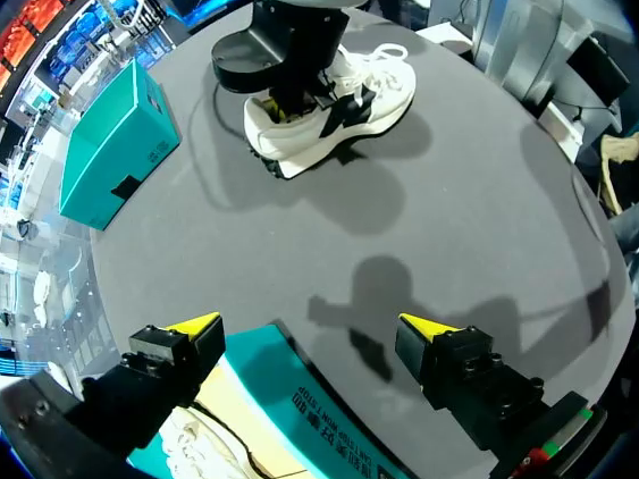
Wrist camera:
Could you work out the distance between point (364, 383) and point (489, 190)?
[1] 19.5 cm
[2] 32.2 cm
[2] 32.2 cm

Could you work out the distance between point (375, 166) and point (270, 248)?
[1] 18.6 cm
[2] 36.0 cm
[3] 69.7 cm
[1] 18.6 cm

Could you work out the distance between point (350, 141) and point (188, 364)?
[1] 66.8 cm
[2] 34.8 cm
[2] 34.8 cm

what is distance of point (188, 364) to the camera
[1] 6.7 cm
[2] 12.3 cm
[1] 6.7 cm

depth from camera for point (489, 190)
[1] 6.6 cm
[2] 3.2 cm
[3] 28.7 cm
[4] 13.8 cm
[3] 28.7 cm

Camera distance of point (270, 248)?
[1] 292.5 cm
[2] 67.3 cm
[3] 140.3 cm
[4] 32.3 cm
[4] 32.3 cm

What's the distance from my viewpoint to point (375, 166)?
[1] 32.5 cm
[2] 98.5 cm
[3] 56.6 cm
[4] 18.7 cm
[1] 32.5 cm

